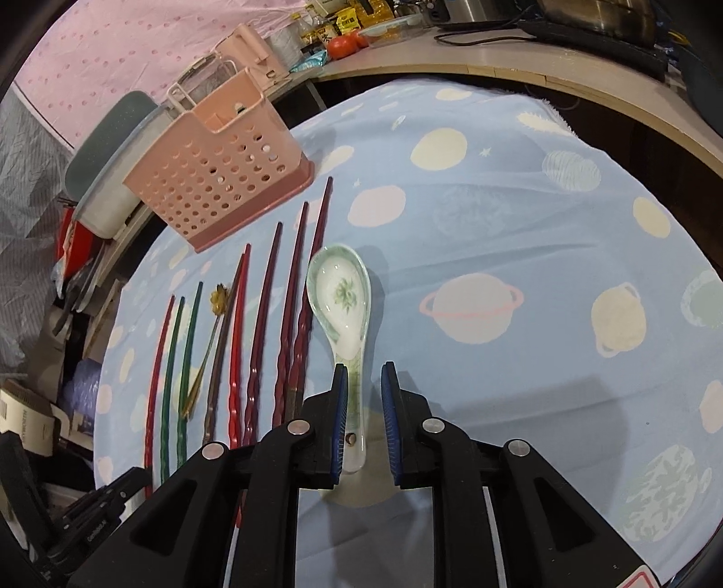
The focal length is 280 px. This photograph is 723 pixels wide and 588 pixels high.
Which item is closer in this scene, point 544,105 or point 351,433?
point 351,433

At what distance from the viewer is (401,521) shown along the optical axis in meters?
0.094

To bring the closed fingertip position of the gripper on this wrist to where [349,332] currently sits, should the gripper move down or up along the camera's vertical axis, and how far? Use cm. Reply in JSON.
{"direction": "up", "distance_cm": 2.2}

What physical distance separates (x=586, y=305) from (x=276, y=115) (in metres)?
0.305

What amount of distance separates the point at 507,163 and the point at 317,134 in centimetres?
24.1

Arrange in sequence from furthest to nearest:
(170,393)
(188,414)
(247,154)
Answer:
1. (247,154)
2. (170,393)
3. (188,414)

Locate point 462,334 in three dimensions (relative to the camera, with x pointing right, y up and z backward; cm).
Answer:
(4.8, -1.4, -13.0)

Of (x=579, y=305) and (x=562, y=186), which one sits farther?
(x=562, y=186)

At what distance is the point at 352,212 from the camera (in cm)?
21.2

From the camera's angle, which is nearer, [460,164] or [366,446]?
[366,446]

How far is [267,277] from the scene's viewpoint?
0.689 feet

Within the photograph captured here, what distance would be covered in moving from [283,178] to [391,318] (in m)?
0.198

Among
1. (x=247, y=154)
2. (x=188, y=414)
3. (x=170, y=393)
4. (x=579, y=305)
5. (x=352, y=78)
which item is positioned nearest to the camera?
(x=579, y=305)

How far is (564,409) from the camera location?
0.091m

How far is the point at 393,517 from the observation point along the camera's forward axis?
9.6 centimetres

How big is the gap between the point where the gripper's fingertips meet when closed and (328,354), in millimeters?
34

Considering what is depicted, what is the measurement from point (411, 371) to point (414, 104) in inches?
12.76

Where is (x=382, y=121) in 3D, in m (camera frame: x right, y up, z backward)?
(0.021, 0.206, -0.268)

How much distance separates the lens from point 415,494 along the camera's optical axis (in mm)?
99

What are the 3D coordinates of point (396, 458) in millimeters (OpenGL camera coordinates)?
(9, -42, -68)

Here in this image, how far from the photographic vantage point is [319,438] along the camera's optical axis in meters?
0.073

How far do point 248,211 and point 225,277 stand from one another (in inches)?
3.20

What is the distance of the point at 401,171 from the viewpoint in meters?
0.214

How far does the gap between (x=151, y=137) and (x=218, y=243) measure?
531 mm

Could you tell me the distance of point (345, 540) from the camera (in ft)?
0.318

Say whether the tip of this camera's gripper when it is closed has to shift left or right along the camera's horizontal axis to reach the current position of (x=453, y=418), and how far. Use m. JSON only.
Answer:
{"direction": "right", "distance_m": 0.038}

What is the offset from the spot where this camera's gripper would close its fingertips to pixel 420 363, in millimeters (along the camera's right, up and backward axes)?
(26, 8, -2)
